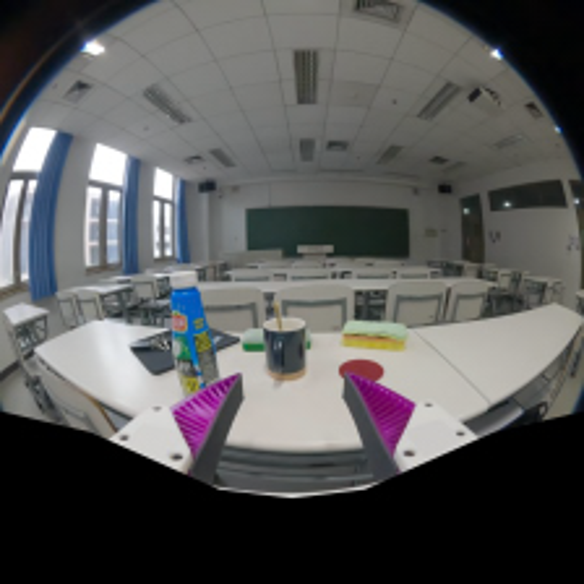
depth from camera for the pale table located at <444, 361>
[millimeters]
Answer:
395 mm
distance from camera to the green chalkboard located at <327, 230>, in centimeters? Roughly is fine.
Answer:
499 cm
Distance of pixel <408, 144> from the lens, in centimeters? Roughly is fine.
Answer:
301 cm
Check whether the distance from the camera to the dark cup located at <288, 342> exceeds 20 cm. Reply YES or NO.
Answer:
YES
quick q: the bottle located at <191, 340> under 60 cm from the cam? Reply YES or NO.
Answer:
YES
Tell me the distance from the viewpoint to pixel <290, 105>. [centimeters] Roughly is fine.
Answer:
221 cm
